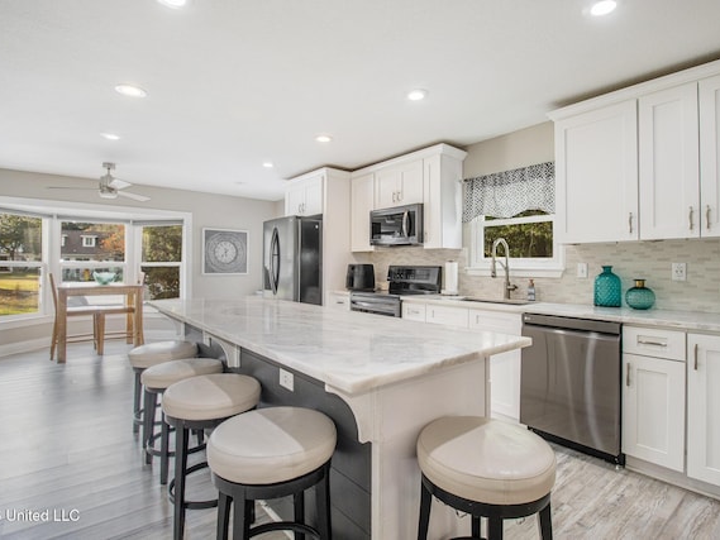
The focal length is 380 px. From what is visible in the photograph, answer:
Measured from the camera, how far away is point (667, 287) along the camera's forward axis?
2.49m

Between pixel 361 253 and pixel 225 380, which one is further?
pixel 361 253

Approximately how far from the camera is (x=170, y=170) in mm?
4962

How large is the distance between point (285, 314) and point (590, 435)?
6.54 feet

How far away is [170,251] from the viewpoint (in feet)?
21.1

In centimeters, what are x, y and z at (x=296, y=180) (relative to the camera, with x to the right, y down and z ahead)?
(-83, -119, 507)

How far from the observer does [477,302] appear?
9.92ft

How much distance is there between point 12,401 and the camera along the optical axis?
341cm

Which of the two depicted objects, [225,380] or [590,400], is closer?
[225,380]

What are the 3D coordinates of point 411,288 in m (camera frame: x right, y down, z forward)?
(0.58, 0.21, 4.18)

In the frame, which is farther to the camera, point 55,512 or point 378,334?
point 55,512

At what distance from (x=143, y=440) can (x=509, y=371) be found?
2.54 m

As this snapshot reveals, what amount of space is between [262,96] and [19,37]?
1.30 meters

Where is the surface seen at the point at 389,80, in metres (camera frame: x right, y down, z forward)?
(0.19, -1.25, 2.50)

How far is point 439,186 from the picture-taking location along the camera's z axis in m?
3.64

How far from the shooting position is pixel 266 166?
4.69 metres

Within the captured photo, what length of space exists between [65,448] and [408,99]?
333cm

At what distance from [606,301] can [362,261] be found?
2831 mm

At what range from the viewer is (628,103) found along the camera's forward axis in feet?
7.91

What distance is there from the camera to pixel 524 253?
11.1 feet

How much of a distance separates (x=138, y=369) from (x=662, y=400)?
3.15 metres

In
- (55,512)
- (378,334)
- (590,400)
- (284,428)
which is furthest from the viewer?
(590,400)

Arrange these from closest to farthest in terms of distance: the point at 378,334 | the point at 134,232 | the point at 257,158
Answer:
the point at 378,334 → the point at 257,158 → the point at 134,232
